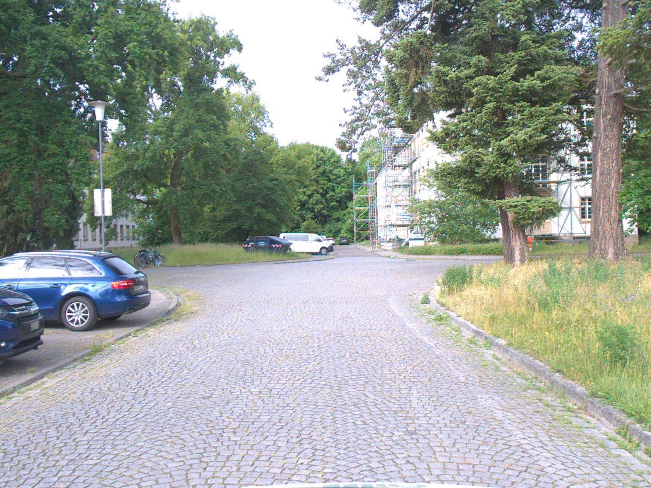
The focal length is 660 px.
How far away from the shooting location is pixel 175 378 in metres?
7.64

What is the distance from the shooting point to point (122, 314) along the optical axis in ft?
41.3

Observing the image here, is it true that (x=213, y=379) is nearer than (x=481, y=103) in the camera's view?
Yes

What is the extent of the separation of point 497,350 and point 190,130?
54977mm

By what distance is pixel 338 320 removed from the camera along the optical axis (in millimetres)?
12582

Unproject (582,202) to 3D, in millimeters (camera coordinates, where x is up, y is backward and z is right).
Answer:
(3312, -54700, 21551)

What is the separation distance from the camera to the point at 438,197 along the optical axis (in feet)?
164

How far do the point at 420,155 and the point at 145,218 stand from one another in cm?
3123

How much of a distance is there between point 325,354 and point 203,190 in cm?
5448

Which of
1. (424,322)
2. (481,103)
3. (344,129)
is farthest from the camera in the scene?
(344,129)

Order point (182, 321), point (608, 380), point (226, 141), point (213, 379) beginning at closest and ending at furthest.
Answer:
point (608, 380) → point (213, 379) → point (182, 321) → point (226, 141)

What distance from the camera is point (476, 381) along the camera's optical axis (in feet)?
23.5

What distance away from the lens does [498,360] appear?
8691 mm

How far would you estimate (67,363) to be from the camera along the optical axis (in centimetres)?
933

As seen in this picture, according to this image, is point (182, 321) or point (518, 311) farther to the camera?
point (182, 321)

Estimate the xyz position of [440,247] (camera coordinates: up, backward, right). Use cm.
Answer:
(-24, -4746, 834)

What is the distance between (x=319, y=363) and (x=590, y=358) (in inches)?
125

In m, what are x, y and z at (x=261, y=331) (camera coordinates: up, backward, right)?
(-1.43, -11.26, -1.10)

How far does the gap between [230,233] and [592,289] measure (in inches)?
2747

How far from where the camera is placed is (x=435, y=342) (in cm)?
975

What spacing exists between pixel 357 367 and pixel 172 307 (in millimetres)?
9112

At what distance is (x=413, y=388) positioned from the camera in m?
6.84

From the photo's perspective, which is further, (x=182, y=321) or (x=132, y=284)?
(x=182, y=321)
